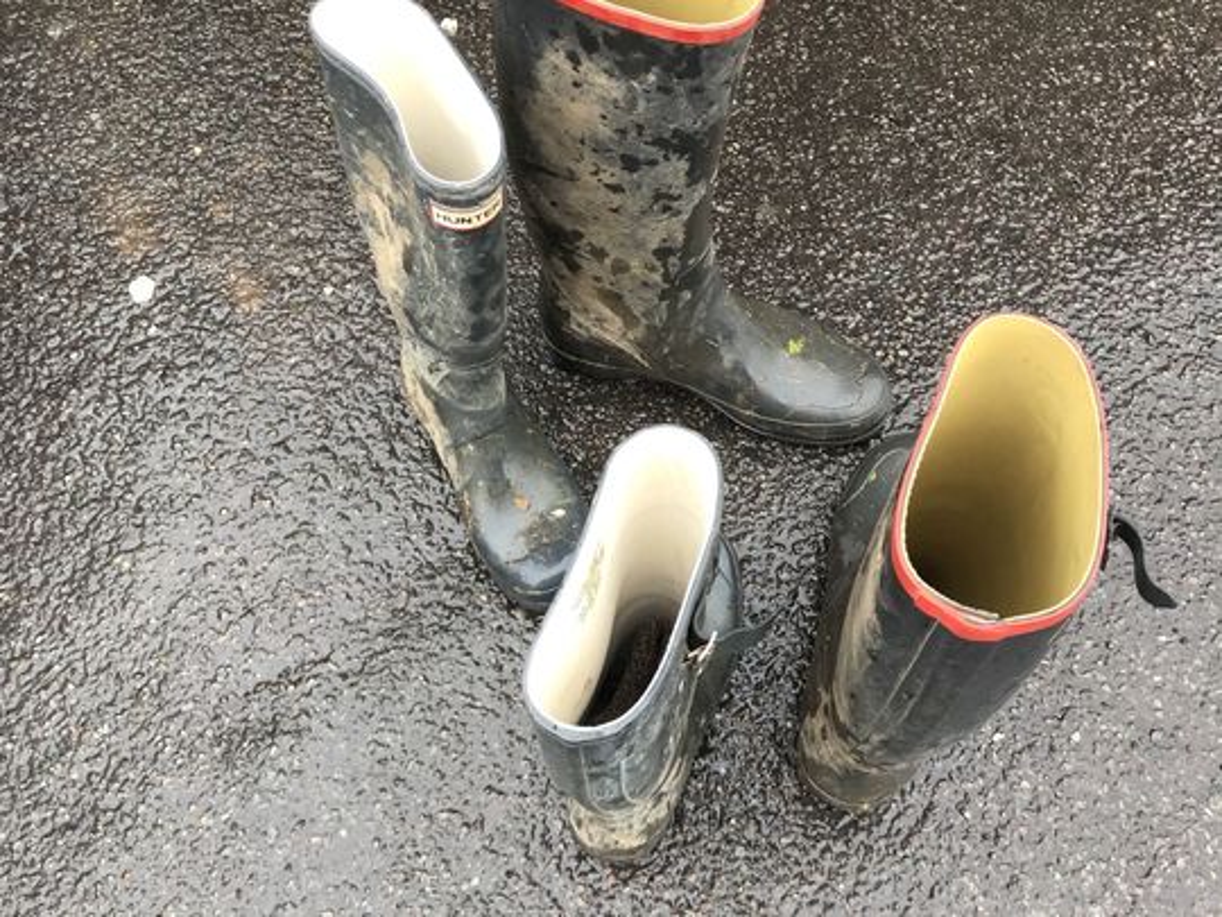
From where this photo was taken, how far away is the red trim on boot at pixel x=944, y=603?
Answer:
1.02 m
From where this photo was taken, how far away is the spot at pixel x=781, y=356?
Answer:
1.42 m
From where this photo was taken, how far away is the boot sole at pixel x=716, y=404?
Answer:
1.45 m
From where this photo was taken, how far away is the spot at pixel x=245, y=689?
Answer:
1.36 m
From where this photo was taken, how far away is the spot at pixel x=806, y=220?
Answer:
1.61 m
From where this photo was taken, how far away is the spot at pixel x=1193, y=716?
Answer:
1.36 m
